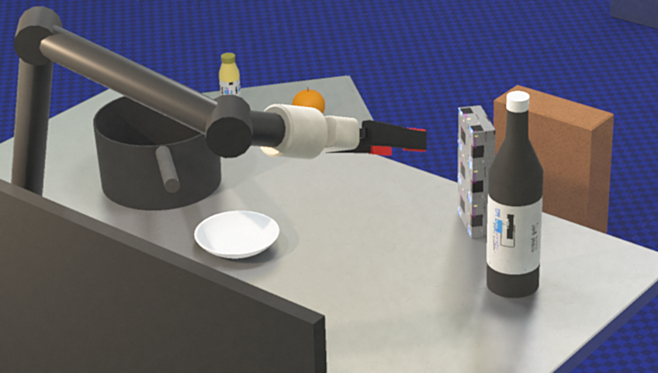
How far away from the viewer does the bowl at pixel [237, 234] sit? 2.59 metres
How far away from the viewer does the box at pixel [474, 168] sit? 2.51 metres
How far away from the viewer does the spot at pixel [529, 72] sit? 4.92 metres
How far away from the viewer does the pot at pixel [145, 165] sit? 2.63 metres
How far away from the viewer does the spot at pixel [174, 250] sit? 2.57 metres
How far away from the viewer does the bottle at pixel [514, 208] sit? 2.35 metres
